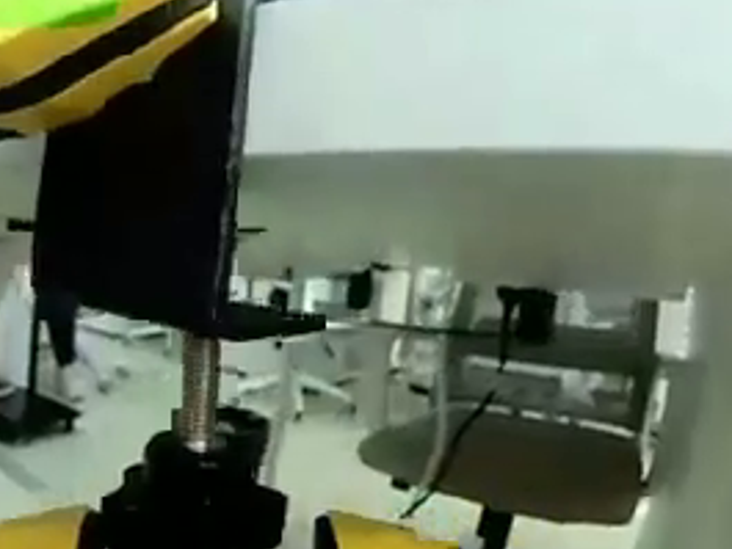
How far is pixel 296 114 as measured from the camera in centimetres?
7.6

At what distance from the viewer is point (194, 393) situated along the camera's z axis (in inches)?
4.36

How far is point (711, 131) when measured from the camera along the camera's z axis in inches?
2.11

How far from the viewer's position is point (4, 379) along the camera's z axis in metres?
1.98

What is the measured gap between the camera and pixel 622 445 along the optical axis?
3.536ft

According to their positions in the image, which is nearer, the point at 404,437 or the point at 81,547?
the point at 81,547

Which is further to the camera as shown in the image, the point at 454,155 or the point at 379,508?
the point at 379,508

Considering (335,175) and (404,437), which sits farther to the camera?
(404,437)

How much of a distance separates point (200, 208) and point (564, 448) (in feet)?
3.63

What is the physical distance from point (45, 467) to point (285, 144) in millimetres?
1840

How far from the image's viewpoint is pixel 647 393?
3.794ft

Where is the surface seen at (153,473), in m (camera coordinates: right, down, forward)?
(-0.039, 0.040, 0.104)

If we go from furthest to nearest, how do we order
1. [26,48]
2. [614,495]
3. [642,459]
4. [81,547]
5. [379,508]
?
[379,508] > [642,459] > [614,495] > [81,547] > [26,48]

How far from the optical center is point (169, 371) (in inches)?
126.09

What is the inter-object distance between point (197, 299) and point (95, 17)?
0.04 meters

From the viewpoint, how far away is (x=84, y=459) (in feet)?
5.54

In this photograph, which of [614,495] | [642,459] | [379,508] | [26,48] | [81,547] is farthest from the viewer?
[379,508]

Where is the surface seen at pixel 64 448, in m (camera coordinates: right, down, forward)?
(-0.991, 0.618, 1.741)

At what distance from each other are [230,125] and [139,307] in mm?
31

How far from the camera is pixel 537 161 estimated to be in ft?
0.22

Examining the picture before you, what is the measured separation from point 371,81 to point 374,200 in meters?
0.04

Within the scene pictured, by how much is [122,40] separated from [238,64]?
17 millimetres

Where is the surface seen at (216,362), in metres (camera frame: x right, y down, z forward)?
(-0.029, 0.018, 0.113)
